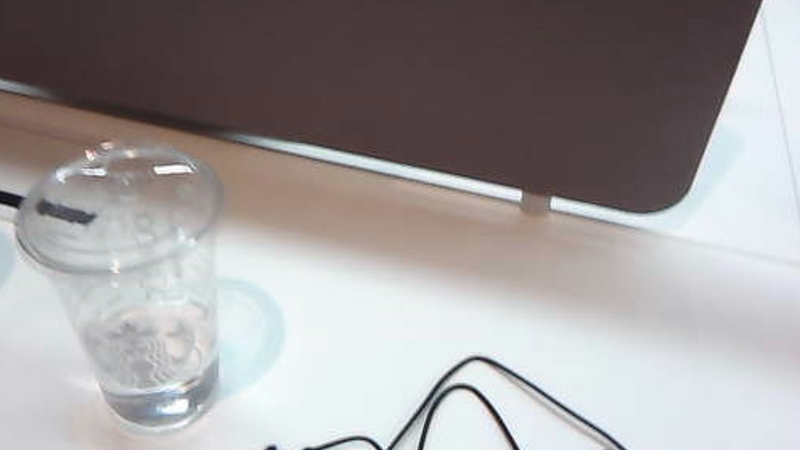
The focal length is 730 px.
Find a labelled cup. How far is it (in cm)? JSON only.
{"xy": [118, 225], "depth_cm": 34.0}
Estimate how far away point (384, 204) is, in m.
0.58
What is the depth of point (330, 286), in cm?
51.1
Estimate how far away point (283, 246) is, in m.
0.54
